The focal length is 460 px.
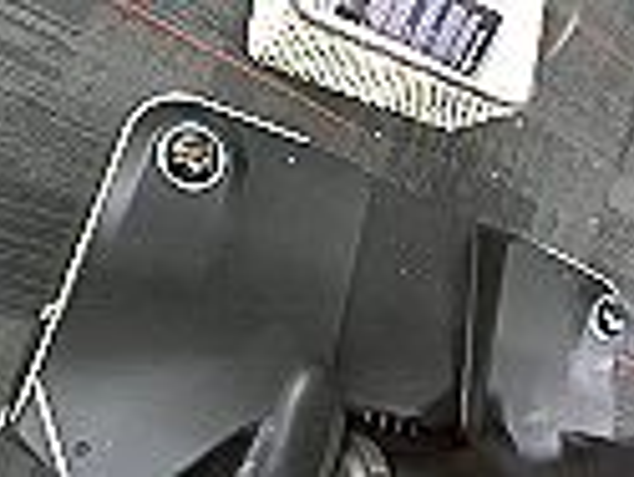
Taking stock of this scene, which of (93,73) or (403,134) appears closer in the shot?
(93,73)

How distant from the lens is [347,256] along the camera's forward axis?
441 millimetres

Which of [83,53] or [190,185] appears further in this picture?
[83,53]

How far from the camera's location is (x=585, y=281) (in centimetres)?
58.2

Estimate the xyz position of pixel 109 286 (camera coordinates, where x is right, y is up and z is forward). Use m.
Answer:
(-0.160, -0.037, 0.354)

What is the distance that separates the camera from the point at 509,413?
1.650 feet

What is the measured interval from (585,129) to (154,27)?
2.844 ft

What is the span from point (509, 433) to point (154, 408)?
382 mm

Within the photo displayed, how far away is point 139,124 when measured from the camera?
14.70 inches

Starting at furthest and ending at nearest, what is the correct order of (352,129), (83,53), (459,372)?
(352,129), (83,53), (459,372)

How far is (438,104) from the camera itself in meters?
0.70

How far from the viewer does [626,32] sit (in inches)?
39.66

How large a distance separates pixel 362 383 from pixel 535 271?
25.9 centimetres

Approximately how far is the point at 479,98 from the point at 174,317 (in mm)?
527

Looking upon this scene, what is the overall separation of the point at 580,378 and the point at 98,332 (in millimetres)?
550

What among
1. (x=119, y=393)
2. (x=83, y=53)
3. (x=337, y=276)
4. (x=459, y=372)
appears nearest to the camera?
(x=119, y=393)

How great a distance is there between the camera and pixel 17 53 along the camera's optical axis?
1.859 ft

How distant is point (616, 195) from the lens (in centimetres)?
100.9

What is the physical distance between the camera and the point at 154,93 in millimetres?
630

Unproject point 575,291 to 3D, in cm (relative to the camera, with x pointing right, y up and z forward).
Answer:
(33.2, -6.8, 57.3)

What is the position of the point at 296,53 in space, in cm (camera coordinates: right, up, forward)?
(-2.7, 25.1, 62.5)

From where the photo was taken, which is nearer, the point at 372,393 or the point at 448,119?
the point at 372,393

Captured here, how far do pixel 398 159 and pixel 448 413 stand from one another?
0.44 meters
